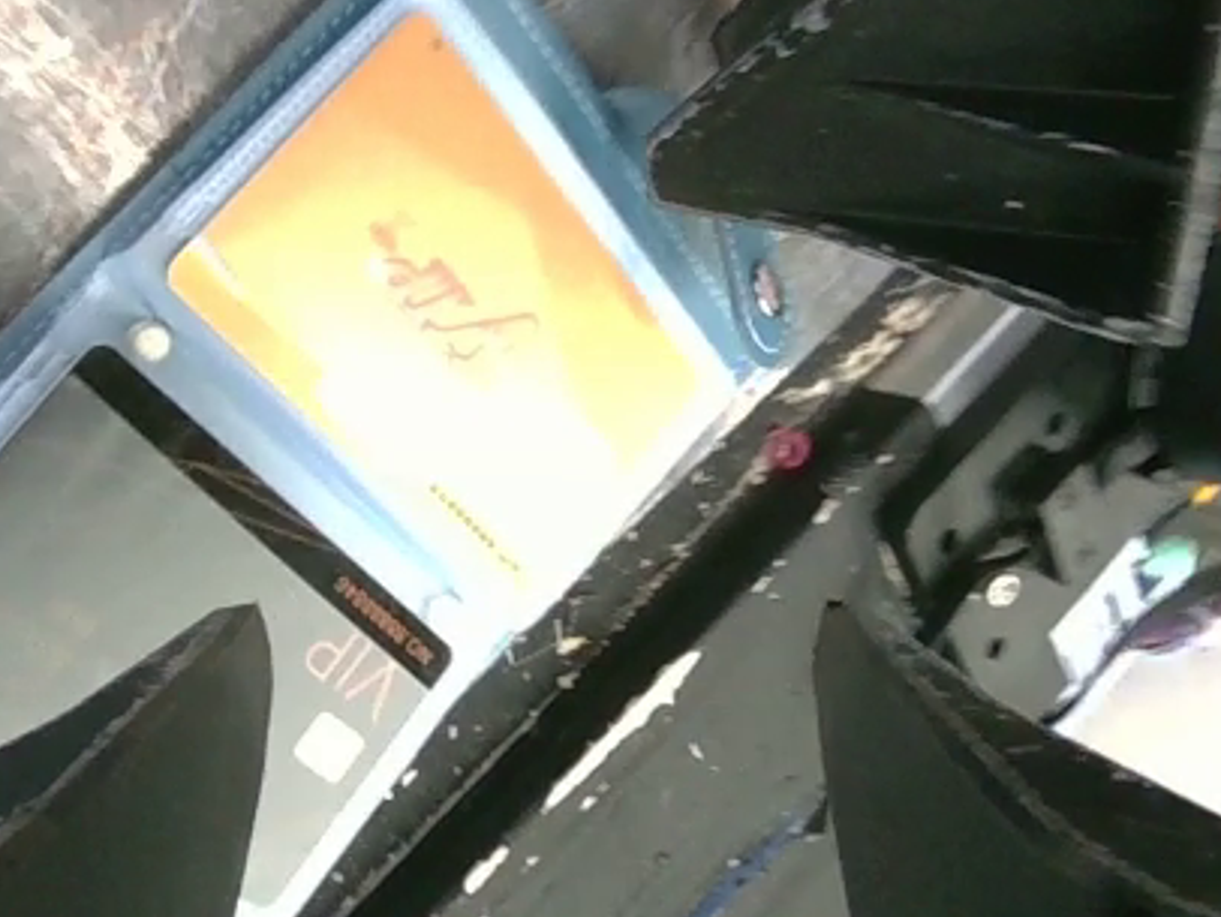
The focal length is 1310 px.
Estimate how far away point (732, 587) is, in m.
0.277
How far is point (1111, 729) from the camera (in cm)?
37.9
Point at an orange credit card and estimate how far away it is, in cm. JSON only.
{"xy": [401, 272], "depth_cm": 19.8}
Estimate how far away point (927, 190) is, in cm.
18.4
